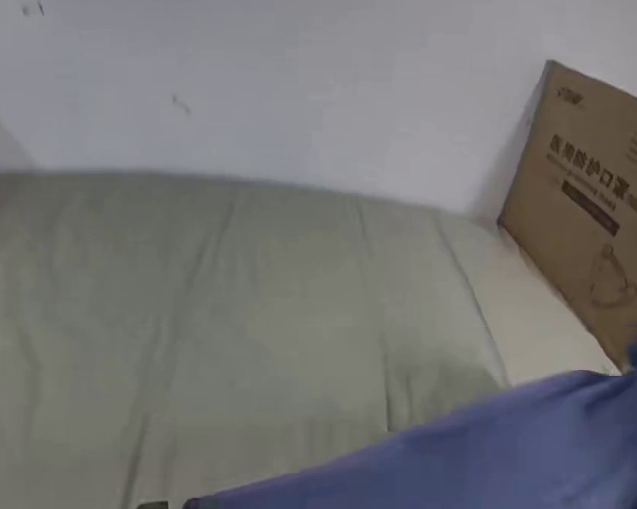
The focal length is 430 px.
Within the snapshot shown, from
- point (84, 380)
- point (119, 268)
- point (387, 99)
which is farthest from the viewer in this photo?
point (387, 99)

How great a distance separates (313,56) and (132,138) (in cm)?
45.3

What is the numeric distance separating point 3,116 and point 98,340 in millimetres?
705

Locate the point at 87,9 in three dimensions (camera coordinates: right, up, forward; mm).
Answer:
(-434, 549, 748)

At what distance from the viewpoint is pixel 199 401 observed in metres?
0.444

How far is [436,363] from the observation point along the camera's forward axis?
61.7 cm

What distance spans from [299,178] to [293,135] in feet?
0.356

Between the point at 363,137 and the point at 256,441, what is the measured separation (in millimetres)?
819

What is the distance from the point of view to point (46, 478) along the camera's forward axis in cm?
30.5

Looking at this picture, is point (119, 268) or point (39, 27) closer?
point (119, 268)

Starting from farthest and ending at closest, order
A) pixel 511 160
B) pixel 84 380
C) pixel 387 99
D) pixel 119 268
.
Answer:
1. pixel 511 160
2. pixel 387 99
3. pixel 119 268
4. pixel 84 380

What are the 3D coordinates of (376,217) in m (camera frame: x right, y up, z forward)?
(0.136, 0.085, 1.016)

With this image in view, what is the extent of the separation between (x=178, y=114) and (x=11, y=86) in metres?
0.395

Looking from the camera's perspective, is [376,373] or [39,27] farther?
[39,27]

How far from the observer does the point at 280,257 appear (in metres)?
0.748

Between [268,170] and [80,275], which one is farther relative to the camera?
[268,170]

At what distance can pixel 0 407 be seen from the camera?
1.144ft

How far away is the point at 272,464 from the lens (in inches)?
15.79

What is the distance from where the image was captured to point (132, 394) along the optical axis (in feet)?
1.391

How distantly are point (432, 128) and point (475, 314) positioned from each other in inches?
20.80

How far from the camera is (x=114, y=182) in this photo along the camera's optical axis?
0.877m

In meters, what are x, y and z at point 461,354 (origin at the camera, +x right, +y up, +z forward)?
(0.227, -0.144, 0.649)

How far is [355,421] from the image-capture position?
48.3cm
